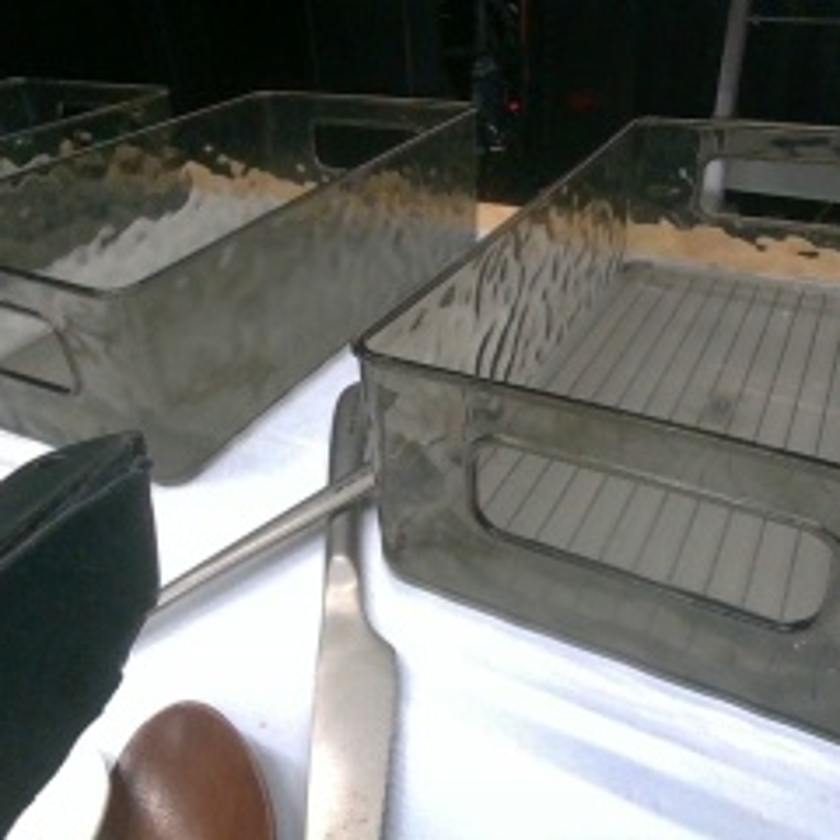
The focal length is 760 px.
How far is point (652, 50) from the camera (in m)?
1.632
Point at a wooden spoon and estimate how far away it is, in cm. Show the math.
Location: (183, 782)
Edges: (113, 770), (260, 770)
Size in the image = 260 - 113 = 147 px
Actual size ~ 3.1 cm
Distance = focal length * actual size / size in the image = 760 * 3.1 / 147 = 16.0 cm
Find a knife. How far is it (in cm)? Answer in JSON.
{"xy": [351, 684], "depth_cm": 19.4}
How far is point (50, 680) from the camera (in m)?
0.069
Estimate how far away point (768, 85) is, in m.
1.647
